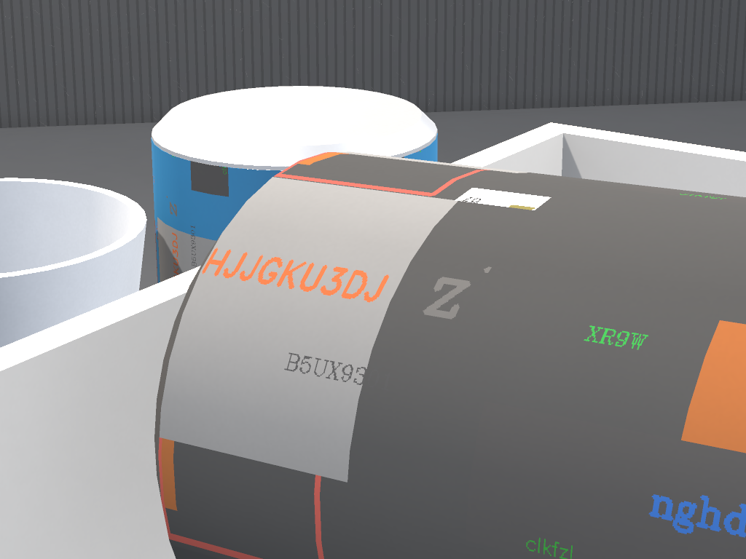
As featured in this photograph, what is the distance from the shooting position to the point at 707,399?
0.214 m

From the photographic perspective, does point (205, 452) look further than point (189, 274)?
No

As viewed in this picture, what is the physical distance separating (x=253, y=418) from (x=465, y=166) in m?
0.055

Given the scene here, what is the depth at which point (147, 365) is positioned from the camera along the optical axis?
0.291 metres

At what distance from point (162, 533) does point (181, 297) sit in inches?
1.62

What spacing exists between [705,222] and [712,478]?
0.132 feet

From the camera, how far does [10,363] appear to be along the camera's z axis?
265 mm

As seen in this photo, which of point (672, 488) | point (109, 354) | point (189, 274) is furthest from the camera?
point (189, 274)

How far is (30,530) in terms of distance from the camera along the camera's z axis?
0.274 m

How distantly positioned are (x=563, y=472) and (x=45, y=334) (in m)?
0.094

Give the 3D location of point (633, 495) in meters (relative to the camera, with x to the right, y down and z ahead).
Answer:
(0.032, 0.026, 0.216)

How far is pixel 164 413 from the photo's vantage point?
257mm

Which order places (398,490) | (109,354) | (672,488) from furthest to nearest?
(109,354), (398,490), (672,488)

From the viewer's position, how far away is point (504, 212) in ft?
0.815

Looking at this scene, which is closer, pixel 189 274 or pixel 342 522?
pixel 342 522

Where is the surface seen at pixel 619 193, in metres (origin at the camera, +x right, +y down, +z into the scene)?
(0.035, -0.012, 0.250)

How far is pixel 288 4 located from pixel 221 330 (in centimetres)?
353.0

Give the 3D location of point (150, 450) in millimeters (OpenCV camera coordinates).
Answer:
(-37, 29, 295)

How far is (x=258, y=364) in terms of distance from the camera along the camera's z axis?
9.80 inches

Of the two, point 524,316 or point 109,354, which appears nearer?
point 524,316

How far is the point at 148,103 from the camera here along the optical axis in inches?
147.85

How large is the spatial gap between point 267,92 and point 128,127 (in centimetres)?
329.7

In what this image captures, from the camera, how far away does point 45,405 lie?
0.272 metres
